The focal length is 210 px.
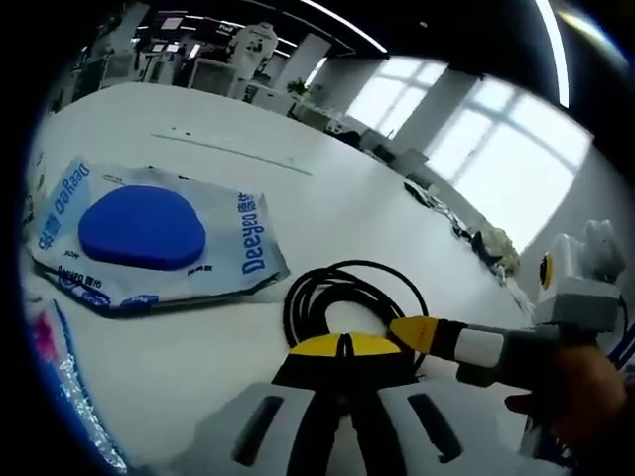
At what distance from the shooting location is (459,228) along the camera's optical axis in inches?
37.44

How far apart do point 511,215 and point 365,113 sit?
3184 millimetres

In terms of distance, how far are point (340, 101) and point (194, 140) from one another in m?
4.972

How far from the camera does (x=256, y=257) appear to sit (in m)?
0.134

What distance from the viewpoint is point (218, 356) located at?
3.49 inches

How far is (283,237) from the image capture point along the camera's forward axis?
19.6cm

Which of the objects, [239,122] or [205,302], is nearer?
[205,302]

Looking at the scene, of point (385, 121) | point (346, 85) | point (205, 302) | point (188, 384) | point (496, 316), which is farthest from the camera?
point (346, 85)

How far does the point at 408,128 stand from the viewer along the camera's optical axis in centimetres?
261.6

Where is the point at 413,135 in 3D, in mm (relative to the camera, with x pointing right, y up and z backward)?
(1053, 1550, -2556)

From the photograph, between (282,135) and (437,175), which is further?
(437,175)

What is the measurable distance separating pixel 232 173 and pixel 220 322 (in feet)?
0.637

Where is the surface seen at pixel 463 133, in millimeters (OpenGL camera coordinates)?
(1528, 1362, -1970)

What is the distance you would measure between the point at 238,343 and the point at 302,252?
0.356ft

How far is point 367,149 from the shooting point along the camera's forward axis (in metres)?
2.453

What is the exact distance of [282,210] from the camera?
8.98 inches

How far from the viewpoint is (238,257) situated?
0.430 ft
